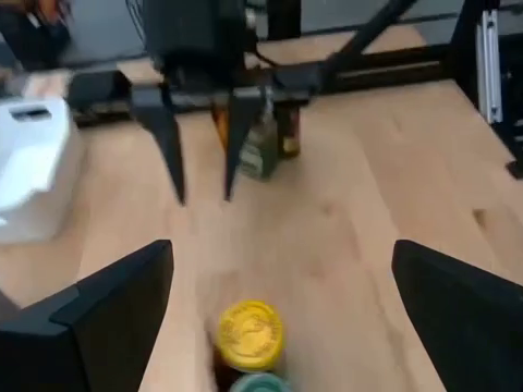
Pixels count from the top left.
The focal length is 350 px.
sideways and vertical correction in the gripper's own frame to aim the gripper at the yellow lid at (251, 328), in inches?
left 0.4, then down 4.5

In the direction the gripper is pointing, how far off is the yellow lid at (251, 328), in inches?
4.2

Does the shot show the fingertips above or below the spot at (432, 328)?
above

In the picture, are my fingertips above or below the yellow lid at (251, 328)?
above

